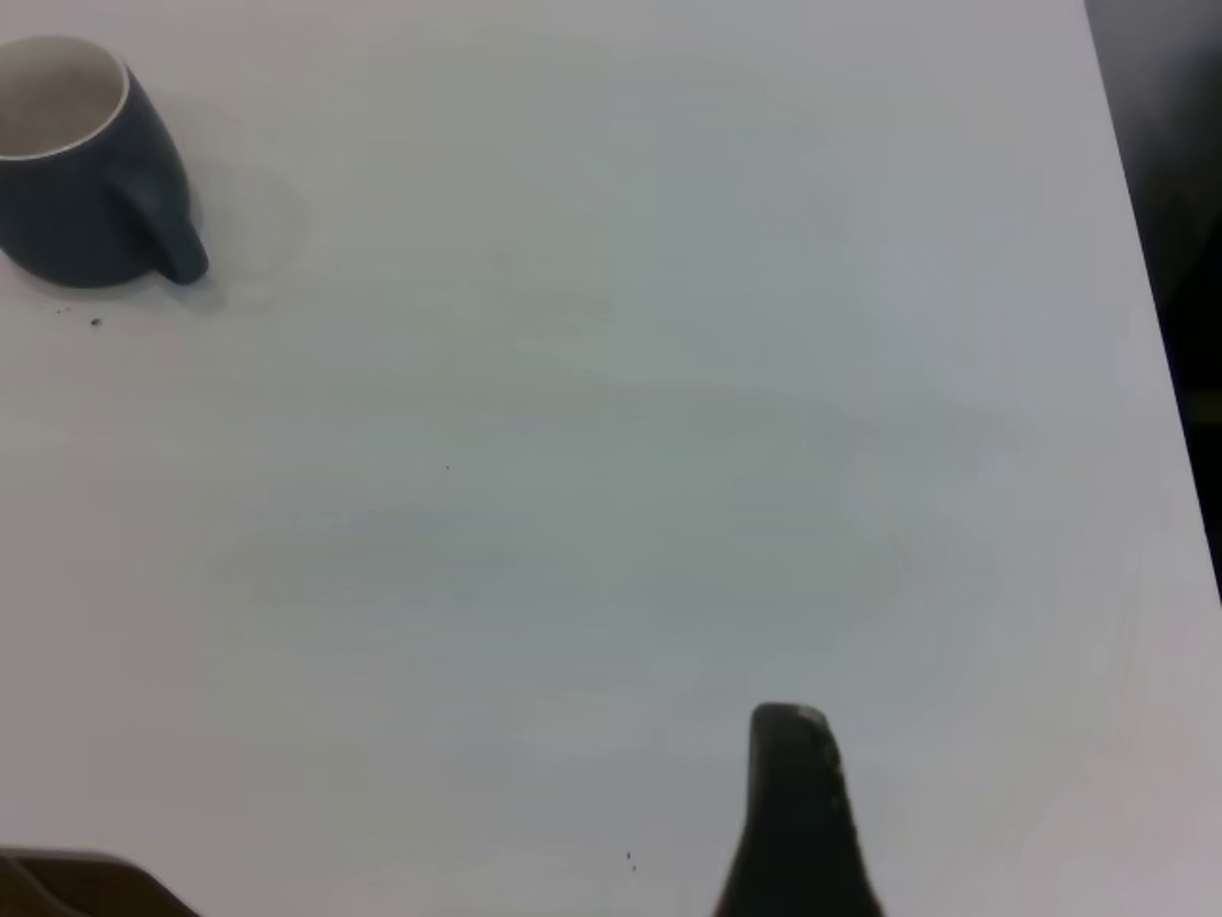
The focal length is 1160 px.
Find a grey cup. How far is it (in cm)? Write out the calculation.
Location: (86, 165)
Edges: (104, 48), (104, 287)
Span in the image = 287 - 48 = 239 px
Actual span ≈ 11.1 cm
Distance from the camera = focal length × actual span / span in the image = 1160 × 11.1 / 239 = 53.9 cm
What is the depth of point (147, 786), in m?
0.46
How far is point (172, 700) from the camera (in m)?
0.47
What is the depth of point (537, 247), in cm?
58.4
